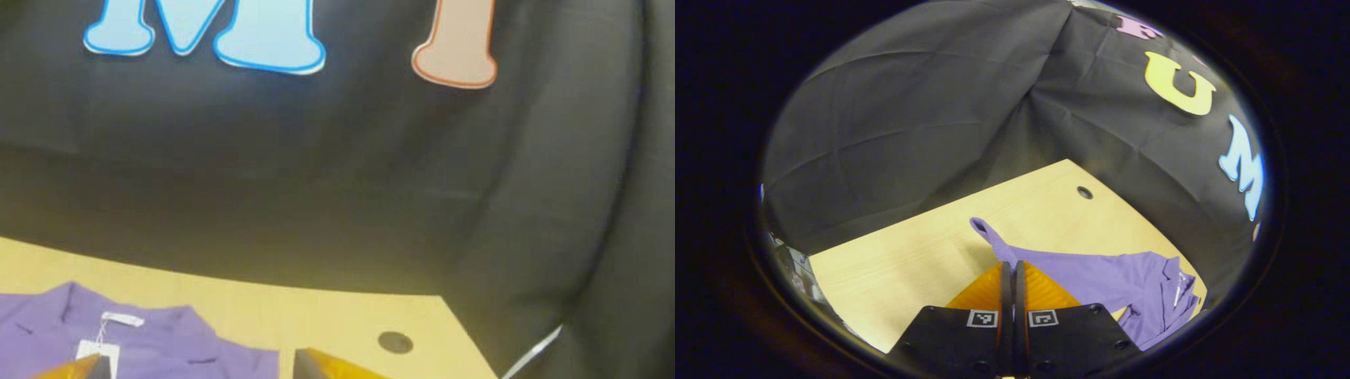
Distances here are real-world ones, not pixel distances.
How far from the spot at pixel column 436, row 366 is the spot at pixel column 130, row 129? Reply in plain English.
A string stretched from the spot at pixel column 130, row 129 to the spot at pixel column 436, row 366 would measure 0.548m.
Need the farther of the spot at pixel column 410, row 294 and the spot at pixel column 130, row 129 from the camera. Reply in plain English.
In terms of distance to the camera, between the spot at pixel column 410, row 294 and the spot at pixel column 130, row 129 the larger belongs to the spot at pixel column 410, row 294.
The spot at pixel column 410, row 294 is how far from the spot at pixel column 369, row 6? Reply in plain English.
From the spot at pixel column 369, row 6 to the spot at pixel column 410, row 294 it is 0.492m.
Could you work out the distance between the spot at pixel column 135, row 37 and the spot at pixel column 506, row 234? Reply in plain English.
The vector from the spot at pixel column 135, row 37 to the spot at pixel column 506, row 234 has a length of 0.652m.
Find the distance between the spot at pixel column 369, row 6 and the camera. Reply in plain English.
The range from the camera to the spot at pixel column 369, row 6 is 0.545m.
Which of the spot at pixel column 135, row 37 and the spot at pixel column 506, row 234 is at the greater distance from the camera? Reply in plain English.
Looking at the spot at pixel column 135, row 37 and the spot at pixel column 506, row 234, the one further back is the spot at pixel column 506, row 234.
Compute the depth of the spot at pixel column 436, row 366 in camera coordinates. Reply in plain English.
Along the camera's viewing axis, the spot at pixel column 436, row 366 is 0.508m out.
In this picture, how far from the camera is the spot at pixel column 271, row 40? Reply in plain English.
The camera sees the spot at pixel column 271, row 40 at a depth of 0.536m.
